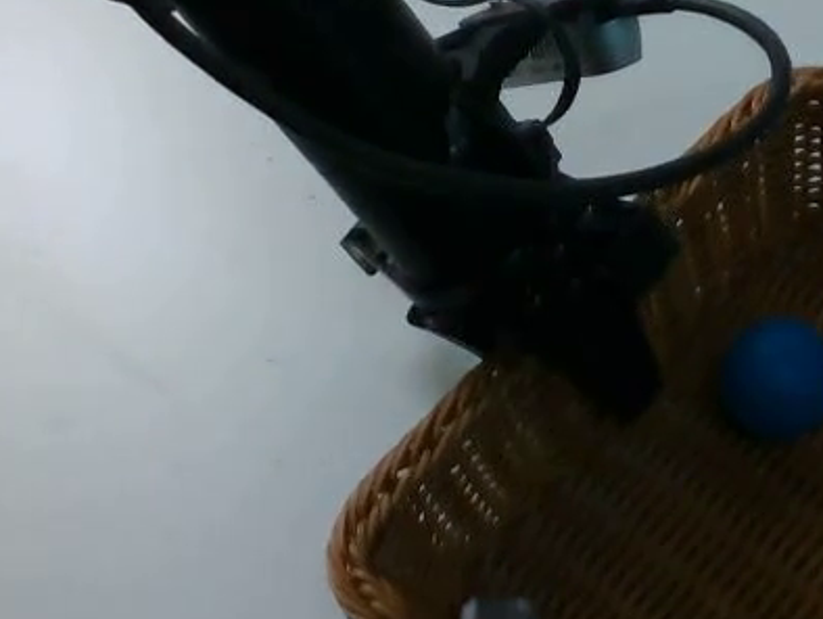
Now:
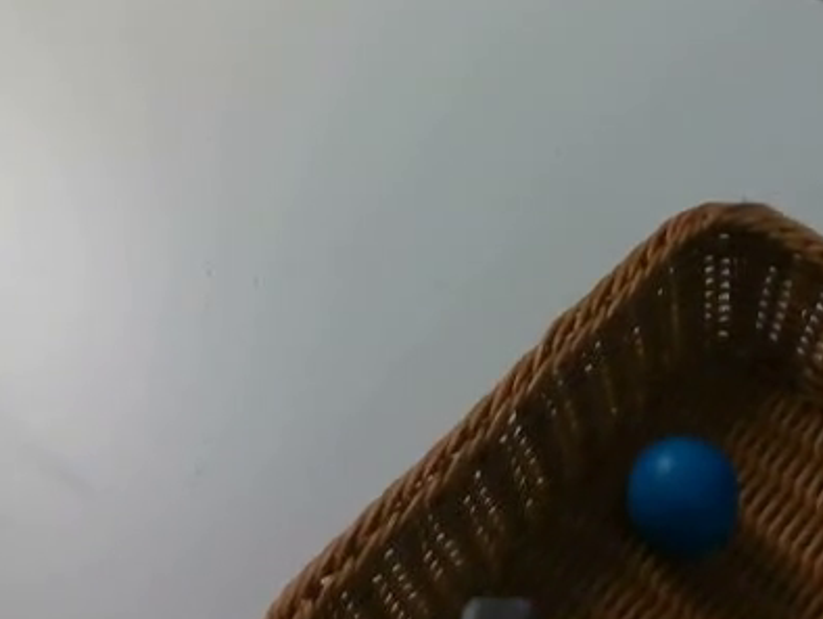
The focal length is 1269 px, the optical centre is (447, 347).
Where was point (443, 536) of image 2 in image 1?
[522, 425]
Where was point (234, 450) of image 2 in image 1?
[306, 345]
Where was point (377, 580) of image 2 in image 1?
[455, 471]
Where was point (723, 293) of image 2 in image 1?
[814, 163]
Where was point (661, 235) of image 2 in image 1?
[745, 105]
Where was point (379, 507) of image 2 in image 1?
[454, 397]
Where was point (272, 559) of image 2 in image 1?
[349, 454]
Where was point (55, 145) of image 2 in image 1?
[110, 38]
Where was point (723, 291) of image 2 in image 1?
[814, 161]
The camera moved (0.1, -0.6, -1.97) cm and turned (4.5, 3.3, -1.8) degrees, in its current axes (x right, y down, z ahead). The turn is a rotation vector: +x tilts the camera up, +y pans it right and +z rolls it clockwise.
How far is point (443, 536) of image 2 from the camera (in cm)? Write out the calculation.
Same point in image 1: (522, 425)
Lens distortion: small
Corrected for the turn = (522, 425) rotated by (-4.5, -3.3, 1.8) degrees = (445, 527)
Disparity in y = 527 - 536 = -9 px, too small to triangulate
Depth by eye ≈ 47.7 cm
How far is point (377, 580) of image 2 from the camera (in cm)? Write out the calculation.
Same point in image 1: (455, 471)
Lens distortion: small
Corrected for the turn = (455, 471) rotated by (-4.5, -3.3, 1.8) degrees = (376, 572)
Disparity in y = 572 - 580 = -8 px, too small to triangulate
Depth by eye ≈ 46.2 cm
